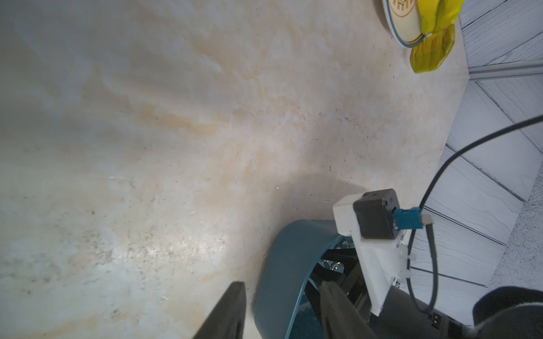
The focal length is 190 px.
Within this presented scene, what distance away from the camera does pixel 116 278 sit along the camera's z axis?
134 millimetres

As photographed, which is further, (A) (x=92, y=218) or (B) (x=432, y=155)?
(B) (x=432, y=155)

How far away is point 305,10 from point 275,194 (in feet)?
0.542

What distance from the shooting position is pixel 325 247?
17.3 centimetres

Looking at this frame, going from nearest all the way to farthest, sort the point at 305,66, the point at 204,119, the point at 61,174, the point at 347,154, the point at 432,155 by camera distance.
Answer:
the point at 61,174
the point at 204,119
the point at 305,66
the point at 347,154
the point at 432,155

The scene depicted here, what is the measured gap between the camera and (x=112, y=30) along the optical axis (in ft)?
0.351

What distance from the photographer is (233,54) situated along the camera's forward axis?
0.147 m

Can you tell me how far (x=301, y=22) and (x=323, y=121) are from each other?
0.310 ft

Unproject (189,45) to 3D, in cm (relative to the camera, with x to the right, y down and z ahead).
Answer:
(-5.4, -7.6, 12.9)

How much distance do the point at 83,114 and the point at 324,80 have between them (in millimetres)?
202

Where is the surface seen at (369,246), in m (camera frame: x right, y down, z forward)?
(0.076, 0.055, 0.142)

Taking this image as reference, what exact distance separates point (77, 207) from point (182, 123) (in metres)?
0.076

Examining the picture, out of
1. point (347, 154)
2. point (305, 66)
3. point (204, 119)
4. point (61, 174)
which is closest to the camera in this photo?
point (61, 174)

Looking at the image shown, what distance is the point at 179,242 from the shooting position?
0.509ft

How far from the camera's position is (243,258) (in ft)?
0.653

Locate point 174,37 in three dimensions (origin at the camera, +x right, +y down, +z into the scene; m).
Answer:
(-0.061, -0.077, 0.124)

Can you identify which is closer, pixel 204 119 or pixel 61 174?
pixel 61 174

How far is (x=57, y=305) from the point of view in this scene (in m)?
0.118

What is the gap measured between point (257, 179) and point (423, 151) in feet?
1.707

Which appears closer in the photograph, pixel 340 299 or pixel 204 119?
pixel 340 299

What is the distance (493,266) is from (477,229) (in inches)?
4.00

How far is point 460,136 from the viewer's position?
0.610 m

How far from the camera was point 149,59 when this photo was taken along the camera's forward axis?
0.390 ft
